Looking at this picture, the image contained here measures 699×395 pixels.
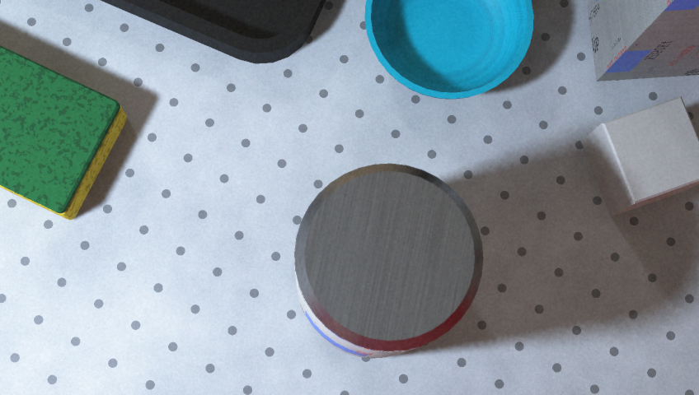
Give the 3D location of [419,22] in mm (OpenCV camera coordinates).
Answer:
(36, -88, 547)

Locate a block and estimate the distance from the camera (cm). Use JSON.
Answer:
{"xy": [644, 155], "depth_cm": 50.2}

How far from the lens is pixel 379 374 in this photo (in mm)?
520

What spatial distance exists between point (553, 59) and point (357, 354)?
0.601ft

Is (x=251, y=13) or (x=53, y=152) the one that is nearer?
(x=53, y=152)

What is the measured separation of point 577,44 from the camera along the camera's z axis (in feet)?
1.81

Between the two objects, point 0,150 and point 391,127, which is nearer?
point 0,150

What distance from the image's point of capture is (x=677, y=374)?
0.53 m

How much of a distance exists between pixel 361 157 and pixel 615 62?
5.14 inches

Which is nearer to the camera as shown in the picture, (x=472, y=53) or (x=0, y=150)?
(x=0, y=150)

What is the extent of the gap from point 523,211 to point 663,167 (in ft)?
0.24

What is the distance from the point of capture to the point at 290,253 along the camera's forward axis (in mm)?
529

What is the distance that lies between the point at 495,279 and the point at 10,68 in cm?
25.3

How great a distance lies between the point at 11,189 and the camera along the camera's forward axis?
0.50 meters

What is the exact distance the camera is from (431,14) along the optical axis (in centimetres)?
54.8

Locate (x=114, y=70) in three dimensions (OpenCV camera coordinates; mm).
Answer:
(-117, -64, 541)

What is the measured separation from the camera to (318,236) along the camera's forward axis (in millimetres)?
420

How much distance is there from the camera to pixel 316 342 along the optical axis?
20.54 inches
